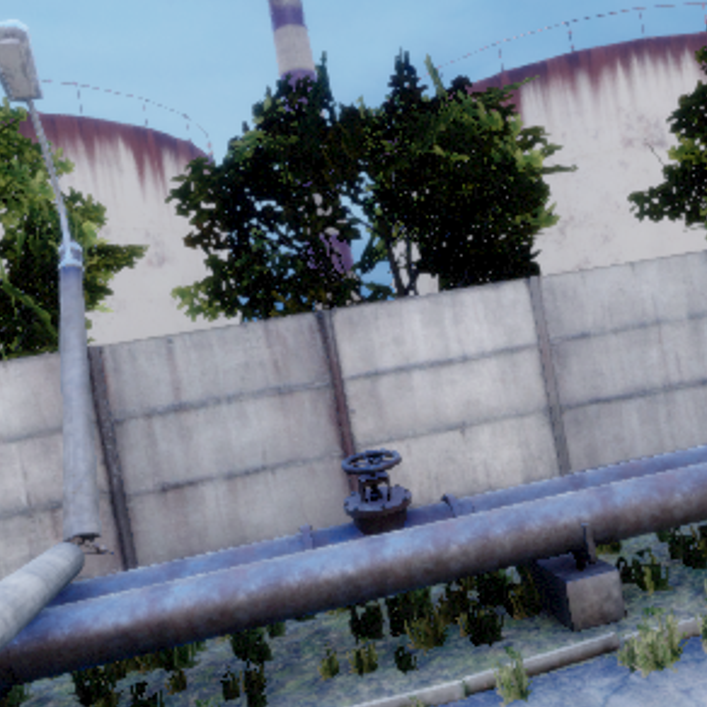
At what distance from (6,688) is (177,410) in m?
3.78

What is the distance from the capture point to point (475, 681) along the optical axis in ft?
21.4

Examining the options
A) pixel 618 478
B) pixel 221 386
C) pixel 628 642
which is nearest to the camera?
pixel 628 642

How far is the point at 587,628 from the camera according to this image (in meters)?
7.39

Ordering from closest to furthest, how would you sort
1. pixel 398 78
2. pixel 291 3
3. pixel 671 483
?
pixel 671 483 → pixel 398 78 → pixel 291 3

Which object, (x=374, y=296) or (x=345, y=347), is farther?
(x=374, y=296)

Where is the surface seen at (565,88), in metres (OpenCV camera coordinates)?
(22.01, -27.17, 78.01)

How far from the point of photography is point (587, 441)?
1061 cm

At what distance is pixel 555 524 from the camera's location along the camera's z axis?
7.40 metres

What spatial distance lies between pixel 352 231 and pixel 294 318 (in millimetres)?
4535

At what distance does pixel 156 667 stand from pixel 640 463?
595cm

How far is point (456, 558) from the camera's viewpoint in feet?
23.9

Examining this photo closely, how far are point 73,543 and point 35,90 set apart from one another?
529 cm

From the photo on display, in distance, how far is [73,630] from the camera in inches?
273

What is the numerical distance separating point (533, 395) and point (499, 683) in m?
4.86

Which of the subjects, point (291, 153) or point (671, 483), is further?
point (291, 153)

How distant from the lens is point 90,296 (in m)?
15.1

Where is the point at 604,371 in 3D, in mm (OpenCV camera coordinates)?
(3589, 258, 10673)

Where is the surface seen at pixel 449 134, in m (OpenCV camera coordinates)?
(1.75, -3.86, 13.62)

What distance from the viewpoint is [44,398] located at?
9.88 metres

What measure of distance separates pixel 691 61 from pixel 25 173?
3081 inches

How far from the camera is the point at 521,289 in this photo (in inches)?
415

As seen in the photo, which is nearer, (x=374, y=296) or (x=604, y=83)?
(x=374, y=296)
